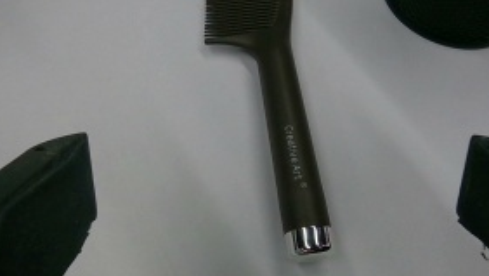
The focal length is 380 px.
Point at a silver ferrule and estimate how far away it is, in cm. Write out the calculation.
Location: (307, 240)
Opposite edges: (287, 247), (329, 239)
Apparent size = √((329 - 287)² + (247 - 239)²) = 43 px
True size ≈ 1.6 cm
Depth = focal length × true size / apparent size = 380 × 1.6 / 43 = 14.1 cm
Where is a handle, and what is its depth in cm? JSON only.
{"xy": [304, 214], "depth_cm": 14.3}
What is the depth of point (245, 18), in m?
0.207
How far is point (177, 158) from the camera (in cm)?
17.5
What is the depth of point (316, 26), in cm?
21.6
